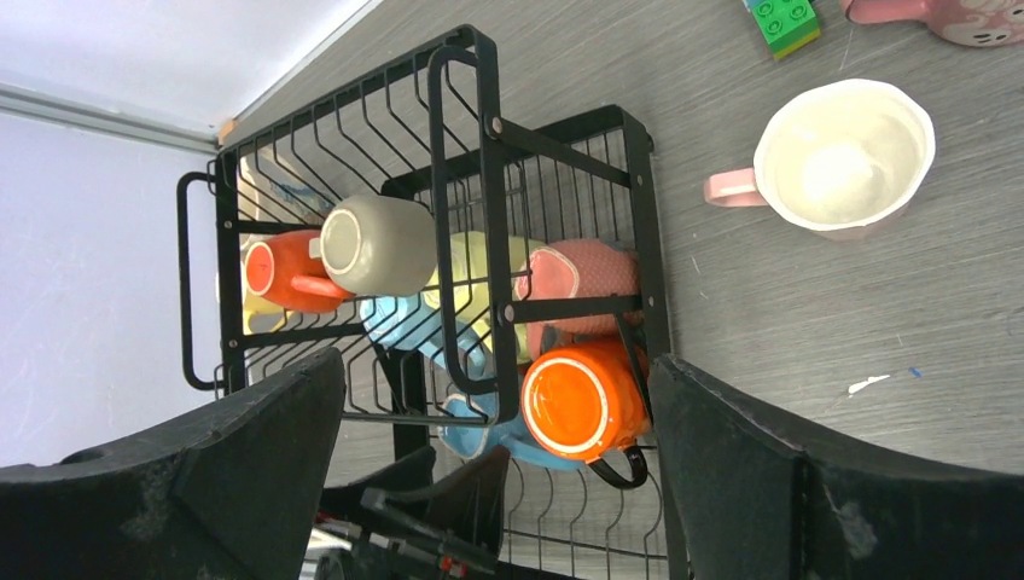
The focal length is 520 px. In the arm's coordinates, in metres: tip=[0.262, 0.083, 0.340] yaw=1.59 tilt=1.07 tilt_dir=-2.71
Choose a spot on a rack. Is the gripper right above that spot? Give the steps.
Rack: pixel (489, 133)
Going straight down, the gripper lands at: (745, 338)
Error right in the picture ≈ -0.066 m
Error up in the picture ≈ 0.105 m
Picture right, in the arm's axes = (cos(yaw), sin(yaw)) = (cos(1.59), sin(1.59)) = (-0.019, 1.000)
Picture up, in the arm's axes = (-sin(yaw), cos(yaw)) = (-1.000, -0.019)
Move = error right × picture right + error up × picture up = -0.066 × (-0.019, 1.000) + 0.105 × (-1.000, -0.019) = (-0.104, -0.068) m
Goal = tip + move = (0.262, 0.083) + (-0.104, -0.068) = (0.158, 0.015) m
Length of the move = √((-0.104)² + (-0.068)²) = 0.124 m
Lined up (within 0.02 m)? 0.124 ≥ 0.02, so no
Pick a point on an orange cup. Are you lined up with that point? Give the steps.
Orange cup: pixel (587, 399)
Going straight down, the gripper lands at: (745, 338)
Error right in the picture ≈ -0.085 m
Error up in the picture ≈ -0.042 m
Picture right, in the arm's axes = (cos(yaw), sin(yaw)) = (cos(1.59), sin(1.59)) = (-0.019, 1.000)
Picture up, in the arm's axes = (-sin(yaw), cos(yaw)) = (-1.000, -0.019)
Move = error right × picture right + error up × picture up = -0.085 × (-0.019, 1.000) + (-0.042) × (-1.000, -0.019) = (0.044, -0.084) m
Goal = tip + move = (0.262, 0.083) + (0.044, -0.084) = (0.306, -0.001) m
Length of the move = √(0.044² + (-0.084)²) = 0.095 m
Lined up (within 0.02 m)? 0.095 ≥ 0.02, so no
